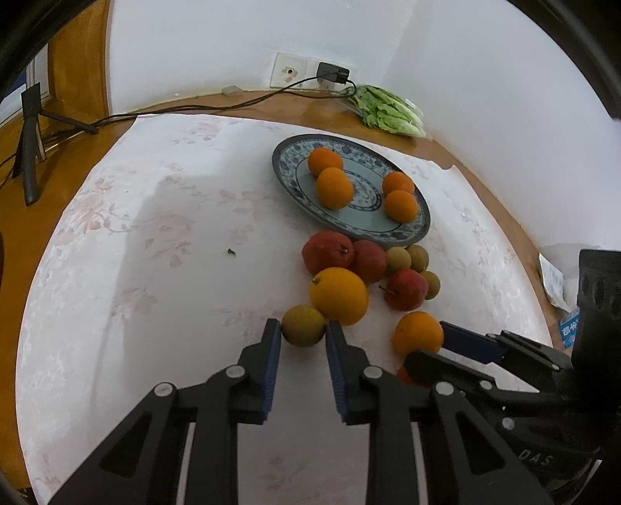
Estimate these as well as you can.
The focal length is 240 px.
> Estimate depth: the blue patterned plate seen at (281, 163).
216 mm
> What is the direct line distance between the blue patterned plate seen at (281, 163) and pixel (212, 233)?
102 mm
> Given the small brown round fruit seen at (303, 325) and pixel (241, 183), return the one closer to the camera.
the small brown round fruit seen at (303, 325)
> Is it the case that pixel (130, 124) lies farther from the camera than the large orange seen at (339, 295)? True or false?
true
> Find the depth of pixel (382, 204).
238 mm
